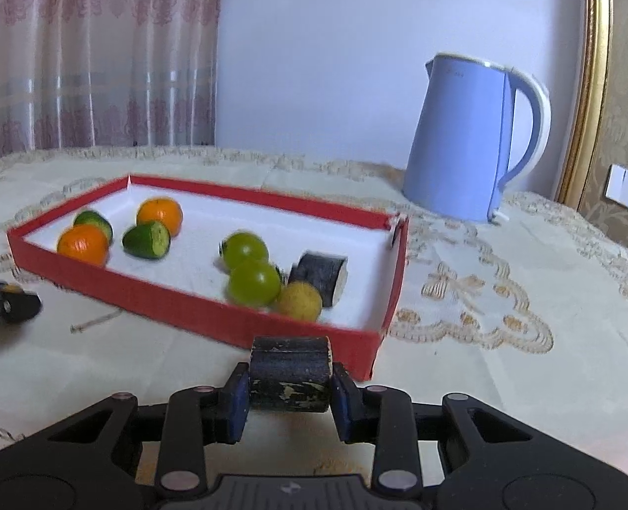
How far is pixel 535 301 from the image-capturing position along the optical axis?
1.021 ft

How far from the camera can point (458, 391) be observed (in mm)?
202

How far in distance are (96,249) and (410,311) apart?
248 mm

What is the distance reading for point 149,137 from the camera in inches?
47.08

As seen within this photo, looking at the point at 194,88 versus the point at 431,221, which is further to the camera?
the point at 194,88

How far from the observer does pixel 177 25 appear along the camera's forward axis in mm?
1067

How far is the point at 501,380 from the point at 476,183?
13.06 inches

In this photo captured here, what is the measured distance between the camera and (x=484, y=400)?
19.6cm

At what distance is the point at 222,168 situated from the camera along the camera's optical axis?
0.56 m

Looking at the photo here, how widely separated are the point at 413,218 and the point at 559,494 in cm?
43.1

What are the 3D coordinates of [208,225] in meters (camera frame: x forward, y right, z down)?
(0.361, -0.105, -0.031)

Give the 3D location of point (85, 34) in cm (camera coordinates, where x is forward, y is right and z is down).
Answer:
(78.1, -64.1, -65.8)

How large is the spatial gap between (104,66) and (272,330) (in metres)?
1.10

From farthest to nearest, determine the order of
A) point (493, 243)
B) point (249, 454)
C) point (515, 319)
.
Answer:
point (493, 243), point (515, 319), point (249, 454)

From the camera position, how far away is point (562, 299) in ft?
1.06

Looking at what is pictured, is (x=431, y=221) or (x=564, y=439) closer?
(x=564, y=439)

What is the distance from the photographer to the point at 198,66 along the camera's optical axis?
1.25 m

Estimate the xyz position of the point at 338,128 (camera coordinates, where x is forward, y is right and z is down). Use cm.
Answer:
(117.0, 8.3, -41.7)

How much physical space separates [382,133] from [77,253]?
1034 millimetres

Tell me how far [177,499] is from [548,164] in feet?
3.67

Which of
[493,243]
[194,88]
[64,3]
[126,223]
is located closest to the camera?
[126,223]

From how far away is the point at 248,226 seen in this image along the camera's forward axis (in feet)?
1.20
